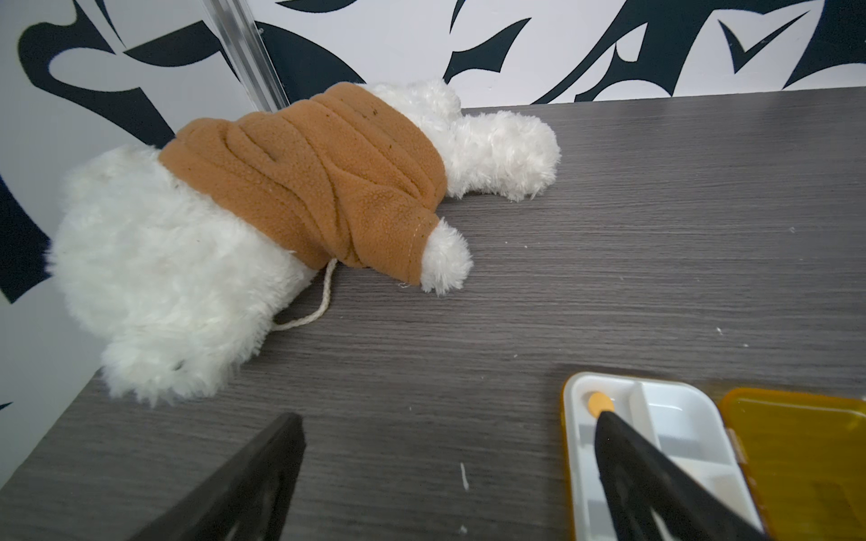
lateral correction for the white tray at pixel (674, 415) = right
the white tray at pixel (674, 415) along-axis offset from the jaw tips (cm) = 3.1
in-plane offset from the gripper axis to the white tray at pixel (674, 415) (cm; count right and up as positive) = 10.7, -3.3
